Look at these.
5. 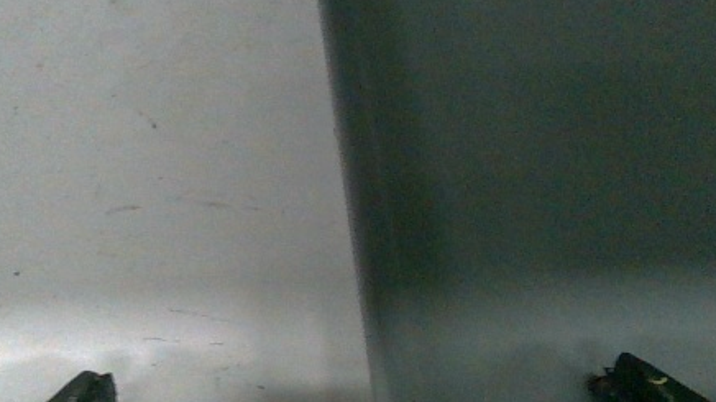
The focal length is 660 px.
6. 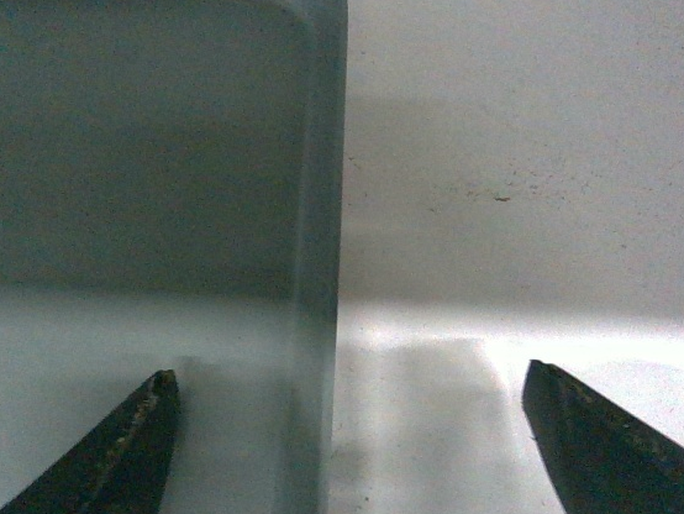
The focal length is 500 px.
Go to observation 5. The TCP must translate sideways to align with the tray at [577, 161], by 0.047 m right.
